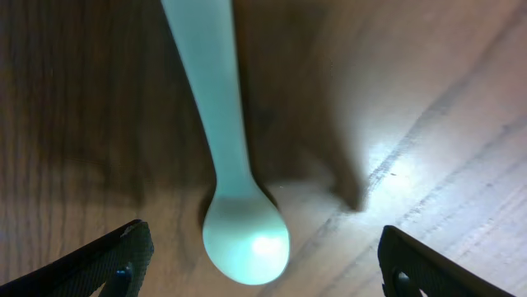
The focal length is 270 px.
Measured only along the gripper's pointing direction, how far away from the fingertips is the light blue spoon?

0.2 inches

